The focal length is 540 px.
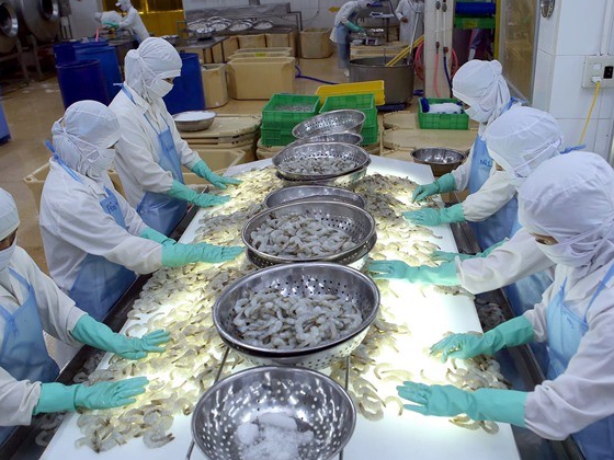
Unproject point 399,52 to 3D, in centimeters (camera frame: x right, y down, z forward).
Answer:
(131, -252, 773)

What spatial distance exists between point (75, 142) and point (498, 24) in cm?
498

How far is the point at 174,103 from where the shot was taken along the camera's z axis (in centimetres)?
717

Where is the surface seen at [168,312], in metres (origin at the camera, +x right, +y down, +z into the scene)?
(-0.60, 0.36, 2.35)

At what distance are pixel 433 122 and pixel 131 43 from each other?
25.0 feet

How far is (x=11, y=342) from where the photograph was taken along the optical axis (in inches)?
75.2

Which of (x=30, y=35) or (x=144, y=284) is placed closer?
(x=144, y=284)

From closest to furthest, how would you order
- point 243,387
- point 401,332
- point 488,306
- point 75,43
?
point 243,387 → point 401,332 → point 488,306 → point 75,43

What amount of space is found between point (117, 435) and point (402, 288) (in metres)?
1.30

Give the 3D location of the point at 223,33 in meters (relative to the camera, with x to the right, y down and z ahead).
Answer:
(-1.77, -4.14, 11.41)

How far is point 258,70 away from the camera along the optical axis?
842 cm

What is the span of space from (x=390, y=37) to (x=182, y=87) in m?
5.19

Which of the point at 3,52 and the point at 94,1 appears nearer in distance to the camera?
the point at 3,52

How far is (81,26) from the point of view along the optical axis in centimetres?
1384

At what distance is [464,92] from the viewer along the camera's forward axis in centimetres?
330

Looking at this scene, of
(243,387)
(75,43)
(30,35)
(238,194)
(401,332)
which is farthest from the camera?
(30,35)

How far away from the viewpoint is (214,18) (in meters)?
12.1

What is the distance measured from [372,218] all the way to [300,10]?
1209 centimetres

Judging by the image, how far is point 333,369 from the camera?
1919mm

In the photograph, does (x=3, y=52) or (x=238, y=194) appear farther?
(x=3, y=52)

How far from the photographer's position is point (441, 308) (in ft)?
7.49

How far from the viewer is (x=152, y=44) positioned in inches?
144

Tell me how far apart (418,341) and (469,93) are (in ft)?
5.92
